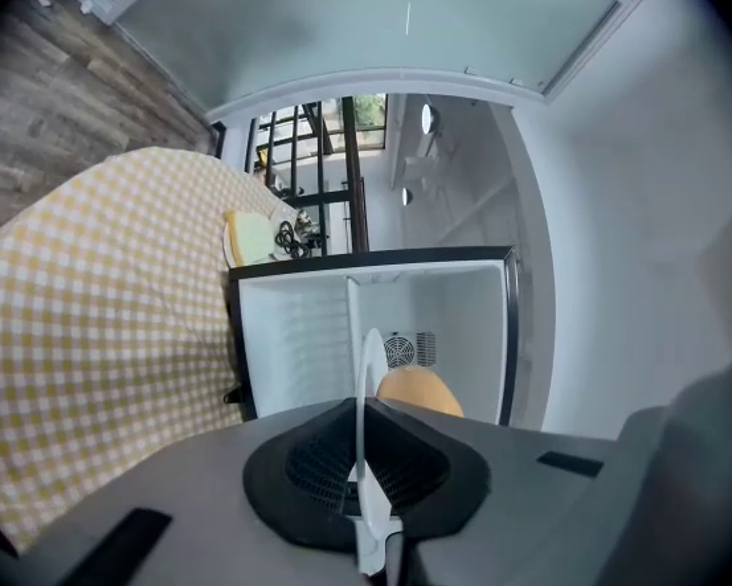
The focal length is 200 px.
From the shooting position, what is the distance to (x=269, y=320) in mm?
354

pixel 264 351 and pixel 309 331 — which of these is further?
pixel 309 331

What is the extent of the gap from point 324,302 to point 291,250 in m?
0.20

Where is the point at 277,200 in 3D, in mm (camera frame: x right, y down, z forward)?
(-255, -271, 522)

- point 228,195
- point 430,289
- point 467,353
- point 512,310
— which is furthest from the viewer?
point 430,289

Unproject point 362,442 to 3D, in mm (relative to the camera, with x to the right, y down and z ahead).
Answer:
(-2, 77, 88)

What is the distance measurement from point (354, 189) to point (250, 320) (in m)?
1.04

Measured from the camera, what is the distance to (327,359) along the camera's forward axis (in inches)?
18.92

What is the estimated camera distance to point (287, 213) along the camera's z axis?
0.56 metres

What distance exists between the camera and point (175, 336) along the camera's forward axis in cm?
20.0

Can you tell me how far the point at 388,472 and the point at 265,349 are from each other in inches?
12.79

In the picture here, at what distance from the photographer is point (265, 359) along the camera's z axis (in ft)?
1.08

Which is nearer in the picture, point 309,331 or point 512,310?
point 512,310

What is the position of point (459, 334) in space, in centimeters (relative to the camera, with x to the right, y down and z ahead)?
(21.1, 9.1, 42.0)

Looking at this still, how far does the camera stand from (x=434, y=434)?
0.06 meters

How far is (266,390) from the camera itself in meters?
0.32

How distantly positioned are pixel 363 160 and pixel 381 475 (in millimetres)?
5599

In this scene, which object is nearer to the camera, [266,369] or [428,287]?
[266,369]

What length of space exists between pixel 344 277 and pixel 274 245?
0.26 meters

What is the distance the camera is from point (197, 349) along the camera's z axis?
0.771 ft

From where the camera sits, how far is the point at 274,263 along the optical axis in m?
0.29

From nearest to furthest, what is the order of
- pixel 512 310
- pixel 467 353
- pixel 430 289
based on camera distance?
pixel 512 310
pixel 467 353
pixel 430 289

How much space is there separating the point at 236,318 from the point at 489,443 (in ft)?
1.15
